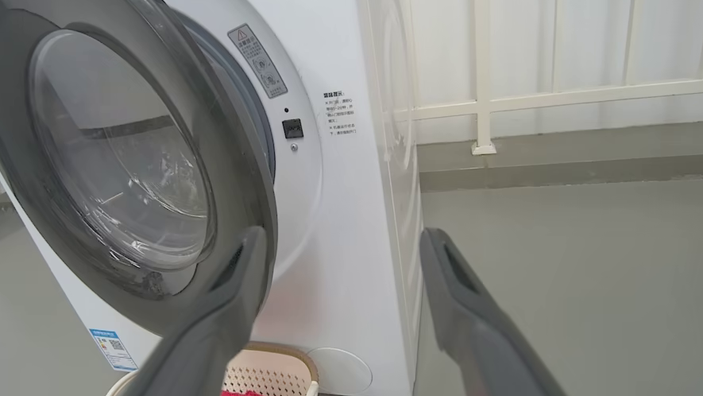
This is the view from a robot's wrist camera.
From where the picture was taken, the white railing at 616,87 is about 125.6 cm away.
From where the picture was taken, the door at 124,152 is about 55.8 cm away.
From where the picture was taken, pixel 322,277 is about 53.5 cm away.
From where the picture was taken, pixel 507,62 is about 134.2 cm away.
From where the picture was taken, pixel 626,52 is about 122.9 cm away.
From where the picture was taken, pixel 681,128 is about 131.5 cm away.
